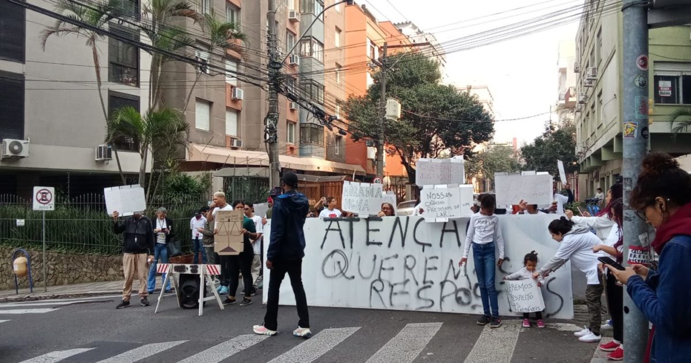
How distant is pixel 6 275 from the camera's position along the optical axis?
15367mm

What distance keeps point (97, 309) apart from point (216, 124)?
54.3ft

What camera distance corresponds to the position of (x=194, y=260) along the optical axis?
12469 millimetres

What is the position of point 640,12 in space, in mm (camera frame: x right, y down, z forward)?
(2301, -1316, 4156)

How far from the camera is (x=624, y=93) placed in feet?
14.0

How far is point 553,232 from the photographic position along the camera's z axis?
6293 mm

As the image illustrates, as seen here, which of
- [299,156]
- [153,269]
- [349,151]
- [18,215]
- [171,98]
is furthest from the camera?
[349,151]

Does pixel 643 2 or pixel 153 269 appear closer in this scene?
pixel 643 2

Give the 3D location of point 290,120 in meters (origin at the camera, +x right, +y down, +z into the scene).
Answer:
(-3.30, -3.68, 31.92)

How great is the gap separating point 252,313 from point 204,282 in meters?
0.95

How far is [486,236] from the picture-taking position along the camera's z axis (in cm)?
670

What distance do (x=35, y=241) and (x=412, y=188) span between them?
1438 inches

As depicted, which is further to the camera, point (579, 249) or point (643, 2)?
point (579, 249)

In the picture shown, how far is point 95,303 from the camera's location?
9812mm

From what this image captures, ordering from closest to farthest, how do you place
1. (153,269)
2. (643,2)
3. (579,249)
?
(643,2)
(579,249)
(153,269)

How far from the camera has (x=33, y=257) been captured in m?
15.2

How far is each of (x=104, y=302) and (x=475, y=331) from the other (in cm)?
705

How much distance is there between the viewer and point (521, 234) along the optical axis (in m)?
7.05

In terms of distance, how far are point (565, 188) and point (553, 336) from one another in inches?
411

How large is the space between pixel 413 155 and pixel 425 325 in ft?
98.0

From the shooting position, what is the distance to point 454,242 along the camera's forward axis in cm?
748

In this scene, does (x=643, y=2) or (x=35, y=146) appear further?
(x=35, y=146)

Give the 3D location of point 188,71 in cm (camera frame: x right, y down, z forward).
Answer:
(-681, -477, 2302)
